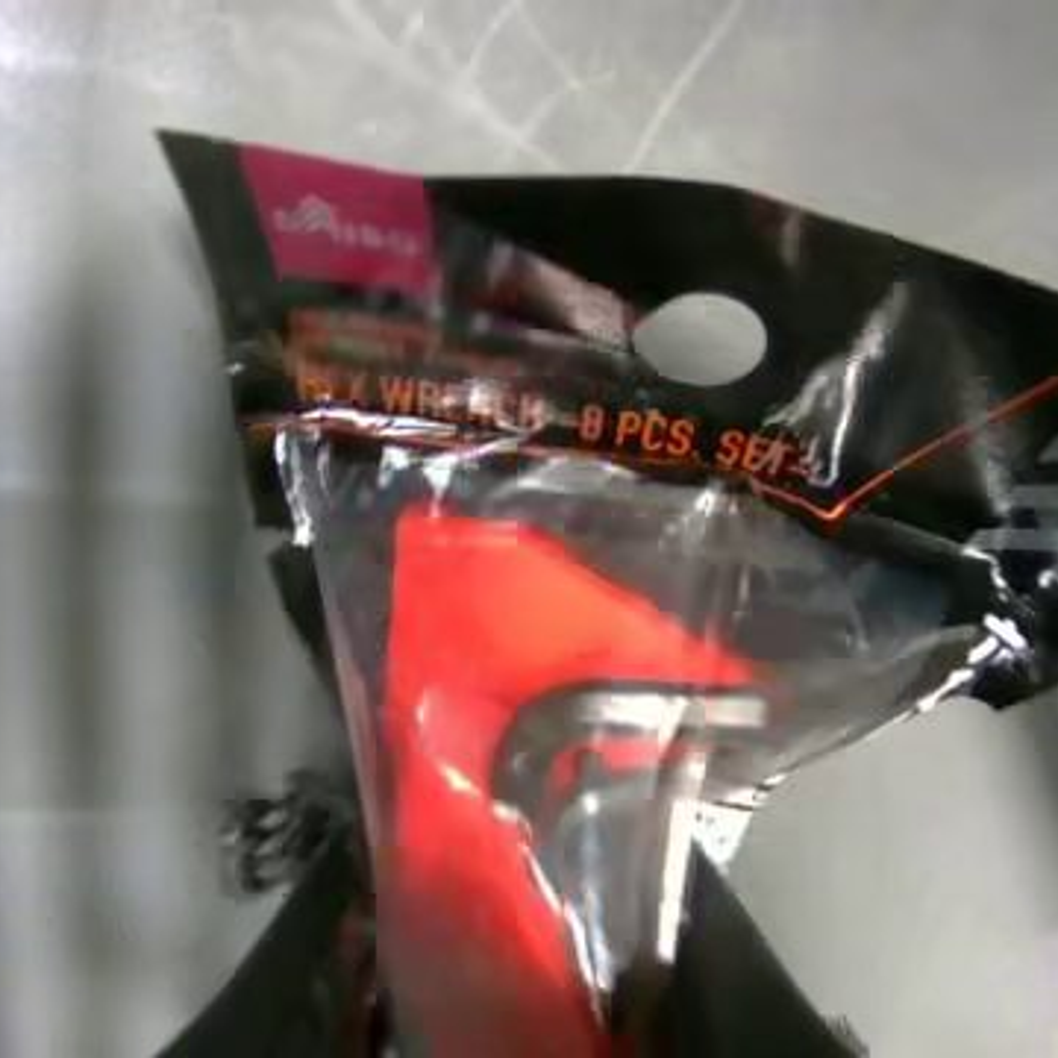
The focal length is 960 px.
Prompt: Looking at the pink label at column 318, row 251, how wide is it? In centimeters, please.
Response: The real width of the pink label at column 318, row 251 is roughly 1.0 centimeters.

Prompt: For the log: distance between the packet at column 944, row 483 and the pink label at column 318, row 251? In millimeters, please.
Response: The 3D distance between the packet at column 944, row 483 and the pink label at column 318, row 251 comes to 61 millimeters.

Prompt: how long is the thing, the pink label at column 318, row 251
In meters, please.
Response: The longest side of the pink label at column 318, row 251 is approximately 0.015 meters.

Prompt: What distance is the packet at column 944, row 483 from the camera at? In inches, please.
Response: The distance between the lens and the packet at column 944, row 483 is 3.5 inches.

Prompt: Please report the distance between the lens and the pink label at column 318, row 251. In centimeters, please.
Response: The range from the camera to the pink label at column 318, row 251 is 8.3 centimeters.

